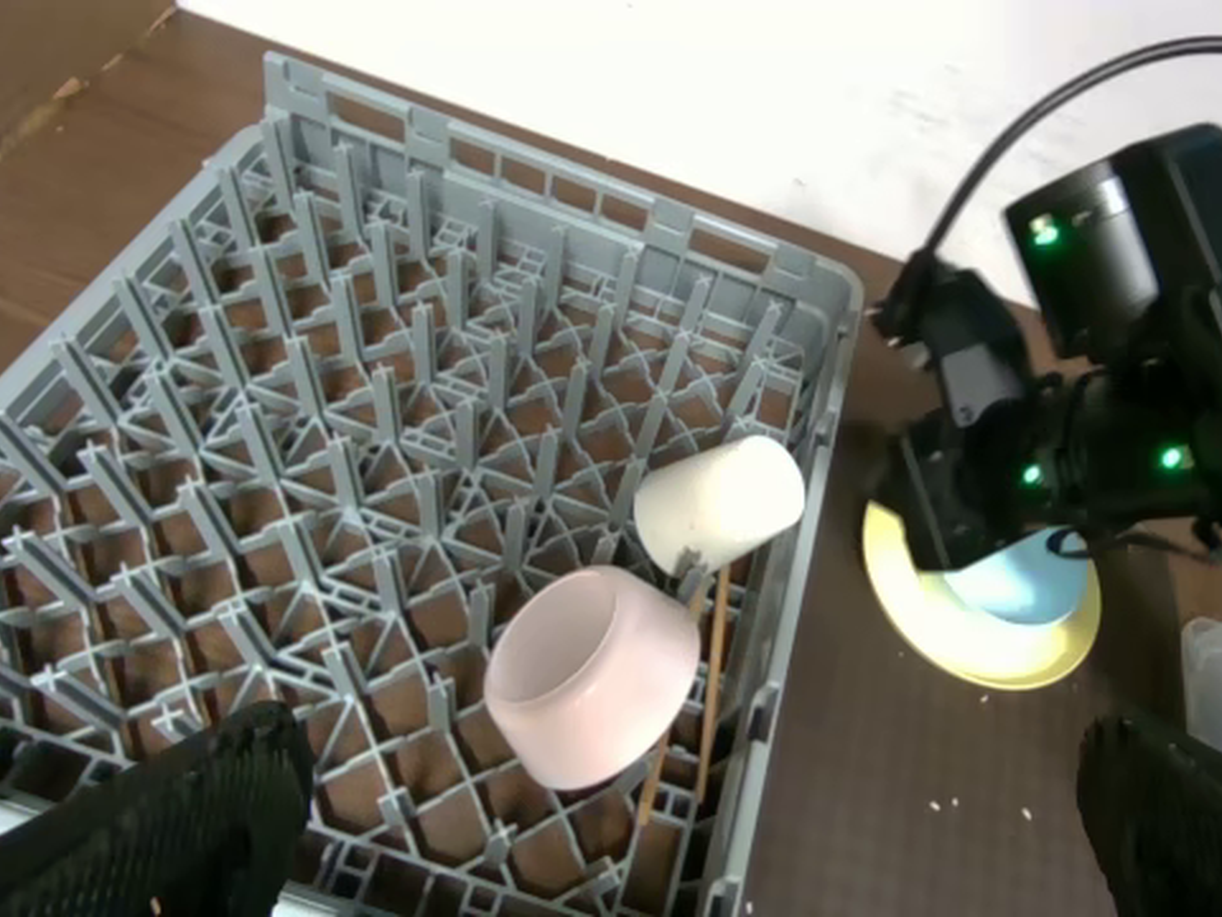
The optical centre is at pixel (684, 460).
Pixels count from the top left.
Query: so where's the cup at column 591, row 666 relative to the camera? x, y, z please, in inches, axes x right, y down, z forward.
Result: (-1.7, 3.9, 15.6)
